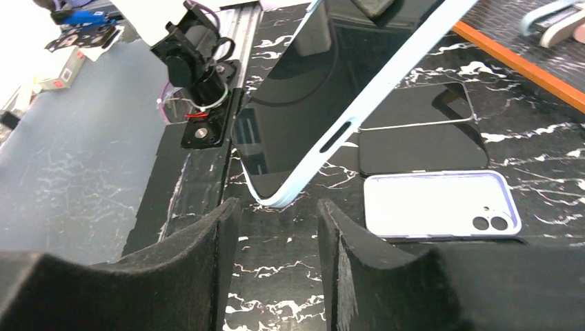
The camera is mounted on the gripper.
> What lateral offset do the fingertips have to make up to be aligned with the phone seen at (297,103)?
0.4 in right
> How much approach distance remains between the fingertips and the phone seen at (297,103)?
1.6 in
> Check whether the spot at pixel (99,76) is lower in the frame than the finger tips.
no
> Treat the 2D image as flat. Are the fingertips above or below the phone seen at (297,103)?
below
